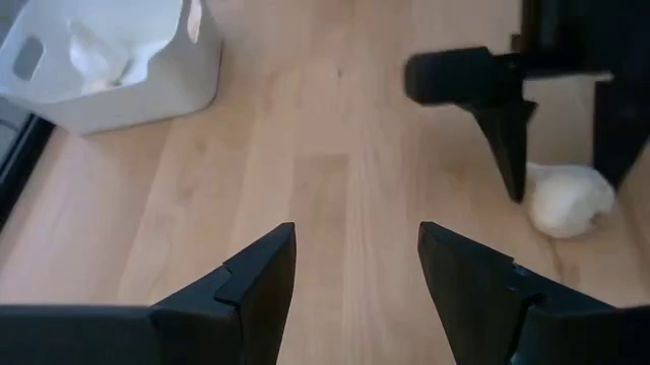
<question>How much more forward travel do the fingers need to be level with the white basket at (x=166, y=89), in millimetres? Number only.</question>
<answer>221</answer>
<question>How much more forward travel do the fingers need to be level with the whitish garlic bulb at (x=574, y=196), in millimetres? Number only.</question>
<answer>91</answer>
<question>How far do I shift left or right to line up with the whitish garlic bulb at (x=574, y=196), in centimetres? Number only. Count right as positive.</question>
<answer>+14.2</answer>
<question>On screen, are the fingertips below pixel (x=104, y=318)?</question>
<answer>no</answer>
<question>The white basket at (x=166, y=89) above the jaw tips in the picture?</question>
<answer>yes</answer>
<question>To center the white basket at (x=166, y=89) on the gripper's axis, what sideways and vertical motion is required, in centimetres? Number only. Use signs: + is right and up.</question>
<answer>-16.2, +3.5</answer>
